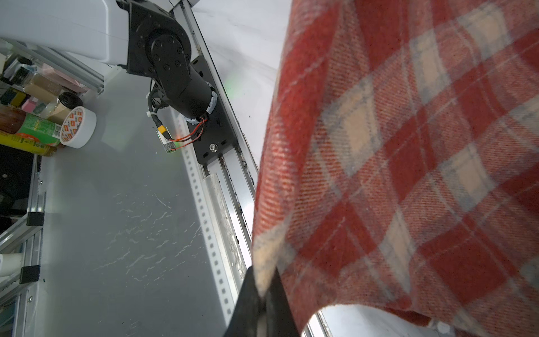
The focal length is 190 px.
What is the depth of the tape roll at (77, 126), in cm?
40.3
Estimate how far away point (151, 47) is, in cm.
19.8
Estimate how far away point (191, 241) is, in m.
0.266
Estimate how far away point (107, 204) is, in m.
0.354
